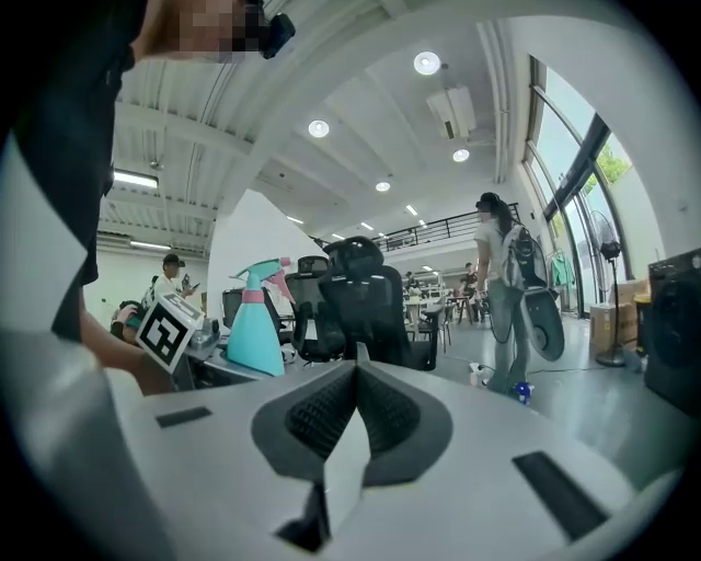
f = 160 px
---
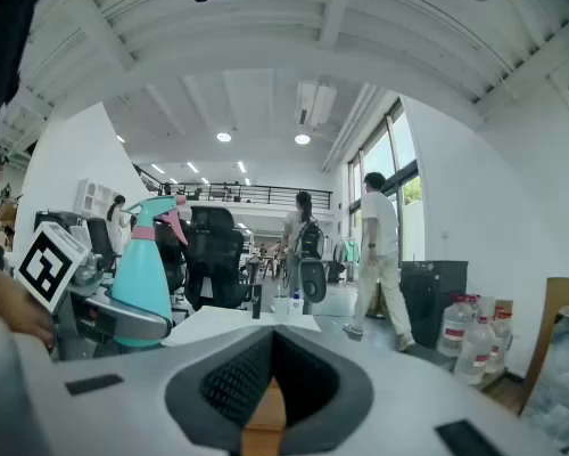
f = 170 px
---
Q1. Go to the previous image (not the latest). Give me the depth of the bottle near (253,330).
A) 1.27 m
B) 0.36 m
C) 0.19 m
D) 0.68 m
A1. C)

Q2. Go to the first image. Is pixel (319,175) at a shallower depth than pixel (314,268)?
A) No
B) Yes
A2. A)

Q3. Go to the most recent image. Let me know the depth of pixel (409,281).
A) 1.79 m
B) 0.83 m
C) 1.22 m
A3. A)

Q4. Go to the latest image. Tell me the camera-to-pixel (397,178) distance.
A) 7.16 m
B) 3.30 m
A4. B)

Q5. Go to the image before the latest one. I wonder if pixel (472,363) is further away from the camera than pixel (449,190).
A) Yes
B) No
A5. B)

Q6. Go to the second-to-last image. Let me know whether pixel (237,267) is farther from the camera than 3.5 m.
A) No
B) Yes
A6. A)

